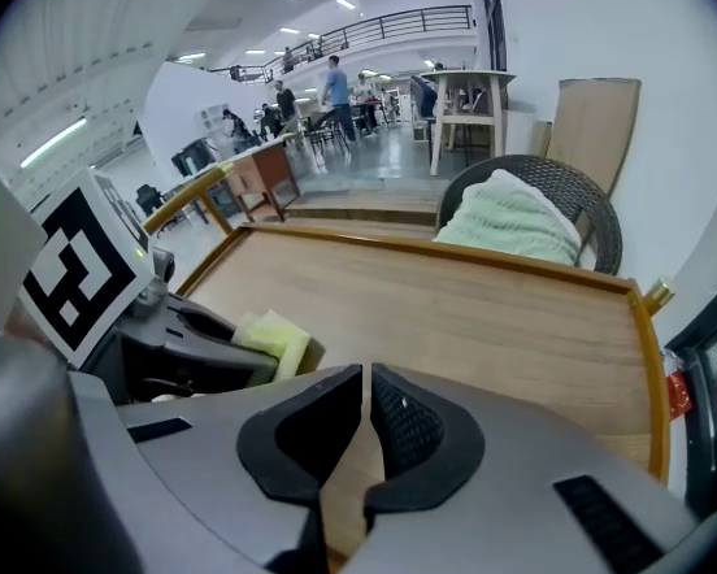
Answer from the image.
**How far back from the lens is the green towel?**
I'd say 386 millimetres.

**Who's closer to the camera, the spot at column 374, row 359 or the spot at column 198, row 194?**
I'd say the spot at column 374, row 359.

